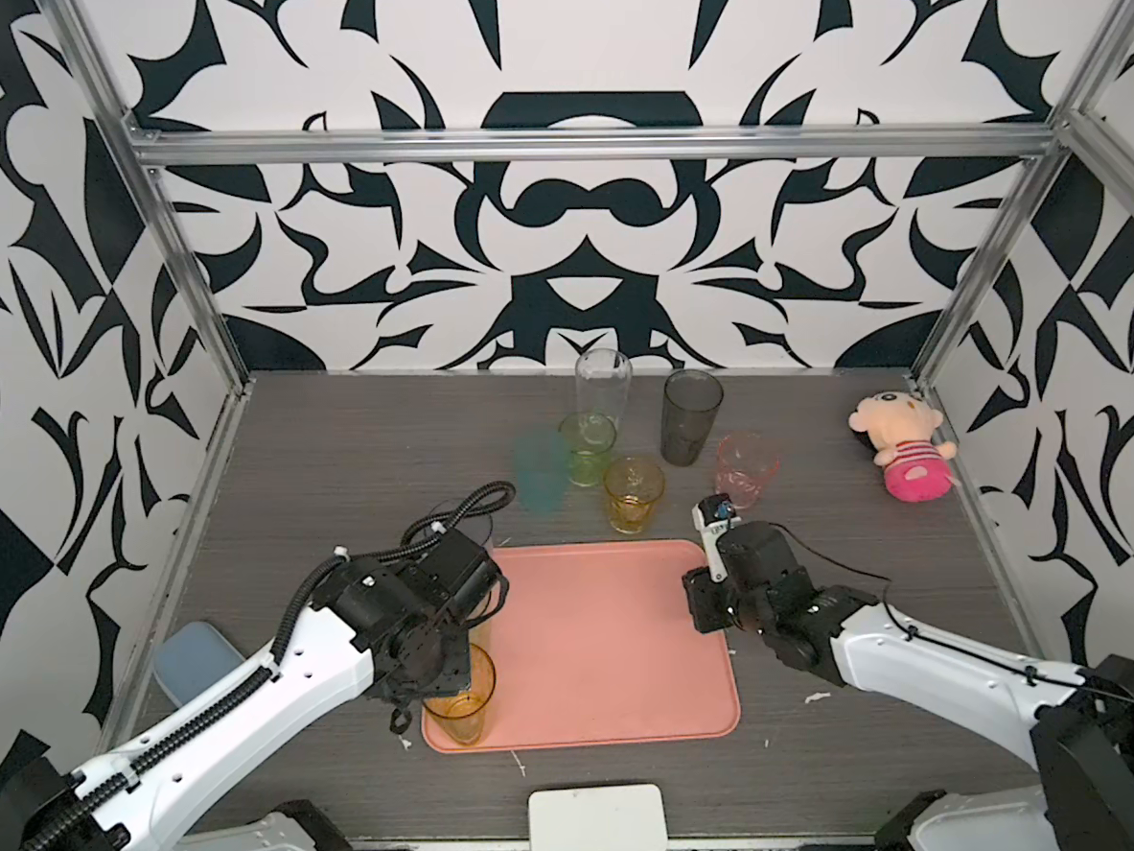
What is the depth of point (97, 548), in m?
0.918
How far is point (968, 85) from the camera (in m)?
0.926
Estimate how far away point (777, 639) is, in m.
0.664
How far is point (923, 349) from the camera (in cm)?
126.0
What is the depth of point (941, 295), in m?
1.172
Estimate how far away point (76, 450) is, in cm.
87.4
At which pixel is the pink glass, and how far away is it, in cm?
(743, 471), 110.6 cm
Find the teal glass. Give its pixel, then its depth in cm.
(543, 483), 107.5 cm
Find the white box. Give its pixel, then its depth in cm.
(581, 825), 75.2 cm
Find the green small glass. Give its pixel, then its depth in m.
(588, 438), 1.131 m
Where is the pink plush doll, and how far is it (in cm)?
(916, 467), 103.3 cm
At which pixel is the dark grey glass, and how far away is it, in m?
(688, 411), 1.048 m
